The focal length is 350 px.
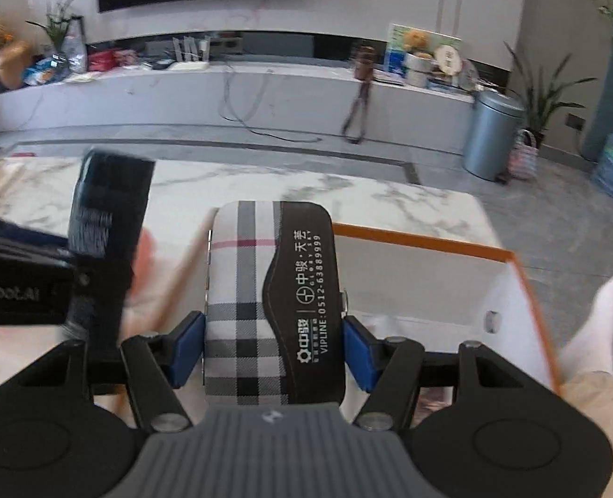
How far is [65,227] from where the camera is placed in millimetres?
449

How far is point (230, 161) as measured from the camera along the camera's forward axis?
144.7 centimetres

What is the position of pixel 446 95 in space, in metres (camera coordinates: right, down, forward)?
(0.716, -0.757, 1.545)

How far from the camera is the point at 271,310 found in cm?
13.5

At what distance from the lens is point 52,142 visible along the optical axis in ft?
5.24

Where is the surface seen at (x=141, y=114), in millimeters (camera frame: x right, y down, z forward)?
(-900, -749, 1691)

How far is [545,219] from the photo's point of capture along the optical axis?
1.34 metres

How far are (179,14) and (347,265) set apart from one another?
75.39 inches

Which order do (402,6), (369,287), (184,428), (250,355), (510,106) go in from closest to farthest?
(184,428), (250,355), (369,287), (510,106), (402,6)

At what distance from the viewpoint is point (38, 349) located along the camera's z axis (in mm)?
293

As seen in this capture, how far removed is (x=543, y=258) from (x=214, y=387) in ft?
4.58

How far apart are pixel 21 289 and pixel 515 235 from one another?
4.839 ft

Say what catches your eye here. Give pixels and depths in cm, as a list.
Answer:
- plaid case (270, 298): 13.7 cm

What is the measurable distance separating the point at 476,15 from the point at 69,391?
6.869 feet

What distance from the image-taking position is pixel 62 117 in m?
1.70

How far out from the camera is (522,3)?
1298mm

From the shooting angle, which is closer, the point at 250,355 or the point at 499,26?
the point at 250,355

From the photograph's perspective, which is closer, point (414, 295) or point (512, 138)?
point (414, 295)
